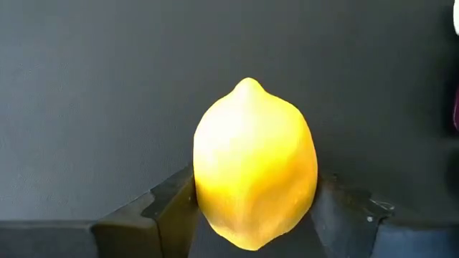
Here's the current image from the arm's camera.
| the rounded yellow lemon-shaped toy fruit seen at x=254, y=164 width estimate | 5.0cm |
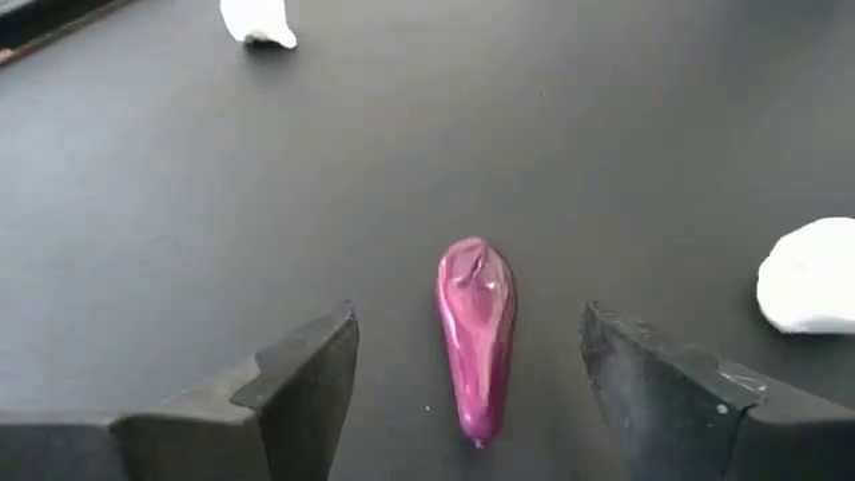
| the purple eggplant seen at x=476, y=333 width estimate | 1.9cm |
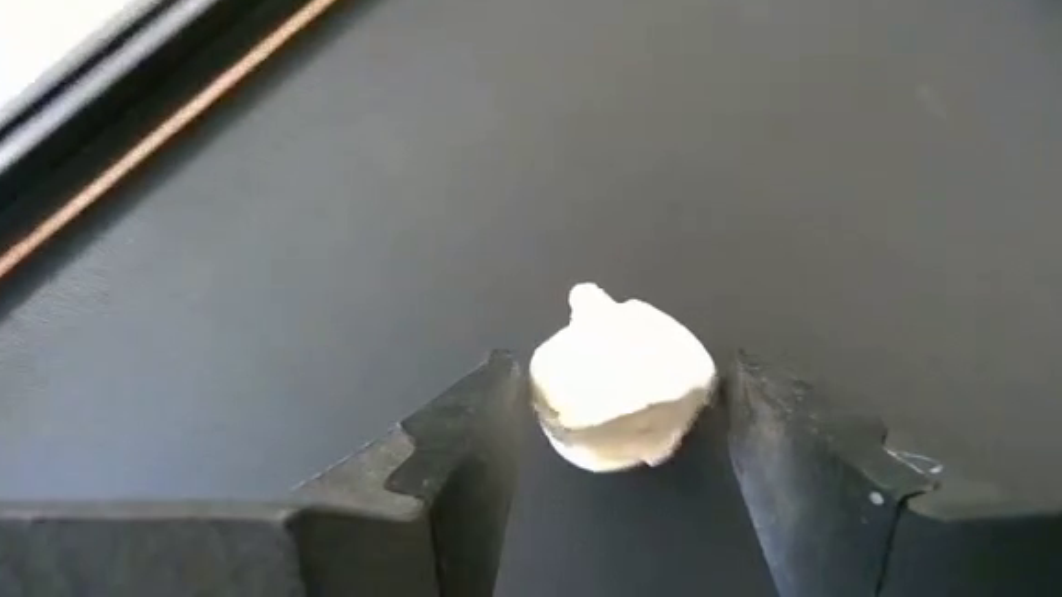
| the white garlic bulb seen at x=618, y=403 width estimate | 3.1cm |
